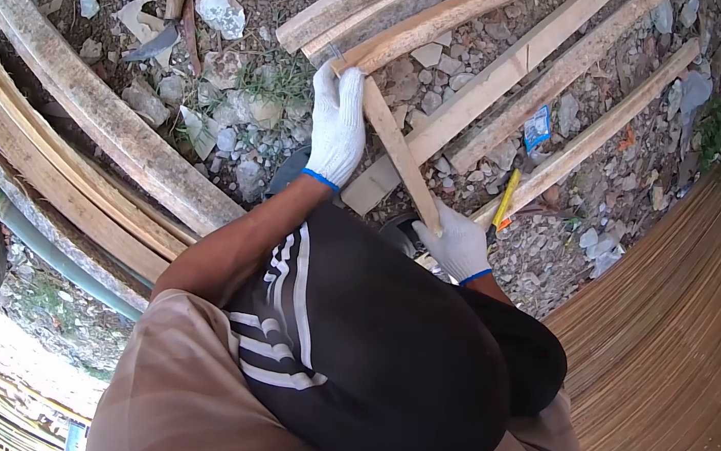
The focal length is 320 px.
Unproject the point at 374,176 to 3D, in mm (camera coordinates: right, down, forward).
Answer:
(25, -84, 534)

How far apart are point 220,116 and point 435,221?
387 millimetres

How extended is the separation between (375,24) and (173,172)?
13.43 inches

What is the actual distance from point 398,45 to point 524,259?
83.4cm

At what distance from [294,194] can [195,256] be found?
5.14 inches

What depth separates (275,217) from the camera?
1.109 feet

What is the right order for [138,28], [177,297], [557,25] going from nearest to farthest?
[177,297] < [138,28] < [557,25]

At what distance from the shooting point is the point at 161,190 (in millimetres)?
394

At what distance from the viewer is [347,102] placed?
329mm

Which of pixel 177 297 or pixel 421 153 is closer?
pixel 177 297

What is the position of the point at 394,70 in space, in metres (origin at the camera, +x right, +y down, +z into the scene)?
(0.054, -0.237, 0.440)

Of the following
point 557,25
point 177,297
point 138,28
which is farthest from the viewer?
point 557,25

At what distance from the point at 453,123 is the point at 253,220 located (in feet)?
1.145

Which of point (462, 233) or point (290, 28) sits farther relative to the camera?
point (462, 233)

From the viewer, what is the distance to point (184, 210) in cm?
42.6

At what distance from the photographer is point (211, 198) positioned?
42.7cm

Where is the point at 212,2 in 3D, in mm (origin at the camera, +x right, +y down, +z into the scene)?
(-194, -291, 302)

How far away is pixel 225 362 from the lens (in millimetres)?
209

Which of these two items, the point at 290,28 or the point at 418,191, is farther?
the point at 418,191

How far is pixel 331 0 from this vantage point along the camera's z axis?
0.313m

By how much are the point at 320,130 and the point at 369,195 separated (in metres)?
0.206

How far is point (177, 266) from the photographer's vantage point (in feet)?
0.974

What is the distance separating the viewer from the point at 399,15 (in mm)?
348
